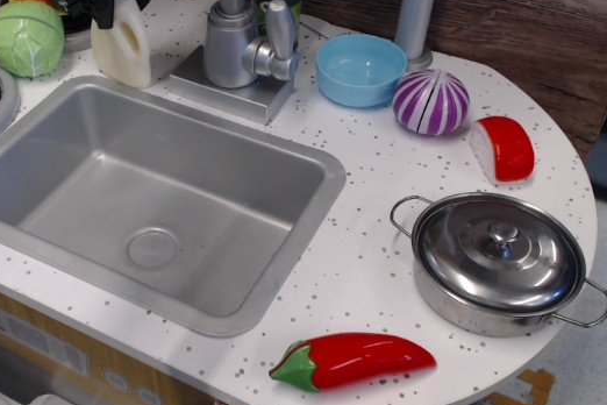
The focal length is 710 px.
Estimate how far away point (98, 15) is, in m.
0.53
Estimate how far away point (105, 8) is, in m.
0.52
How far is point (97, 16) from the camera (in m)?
0.53
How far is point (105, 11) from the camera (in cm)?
52.7
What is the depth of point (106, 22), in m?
0.54
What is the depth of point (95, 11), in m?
0.52
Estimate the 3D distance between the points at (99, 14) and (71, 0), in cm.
2.8
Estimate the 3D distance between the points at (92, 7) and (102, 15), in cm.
1.3
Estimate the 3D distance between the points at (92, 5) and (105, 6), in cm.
1.0
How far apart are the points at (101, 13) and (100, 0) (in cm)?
1.6
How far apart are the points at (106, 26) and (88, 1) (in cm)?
3.3
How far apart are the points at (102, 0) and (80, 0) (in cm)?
1.6
